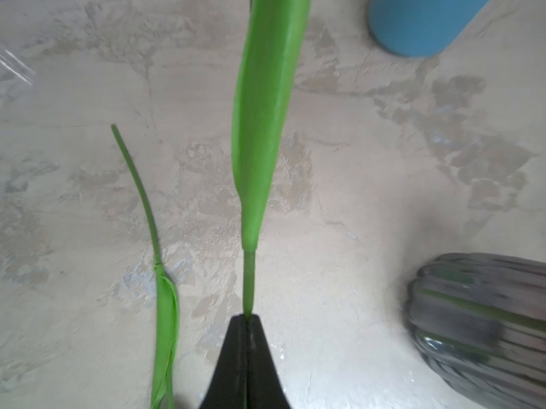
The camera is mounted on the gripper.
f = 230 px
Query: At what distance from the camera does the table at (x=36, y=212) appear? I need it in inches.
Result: Approx. 8.2 inches.
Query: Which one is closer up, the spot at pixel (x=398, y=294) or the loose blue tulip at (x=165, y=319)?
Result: The loose blue tulip at (x=165, y=319).
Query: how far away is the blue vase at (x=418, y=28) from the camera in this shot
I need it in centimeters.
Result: Approx. 24.8 centimeters.
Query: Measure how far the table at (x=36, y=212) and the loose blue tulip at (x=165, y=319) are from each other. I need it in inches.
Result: Approx. 6.8 inches.
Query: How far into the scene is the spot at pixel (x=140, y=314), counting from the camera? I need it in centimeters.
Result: Approx. 20.2 centimeters.
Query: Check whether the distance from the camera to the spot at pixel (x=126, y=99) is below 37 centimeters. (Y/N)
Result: Y.
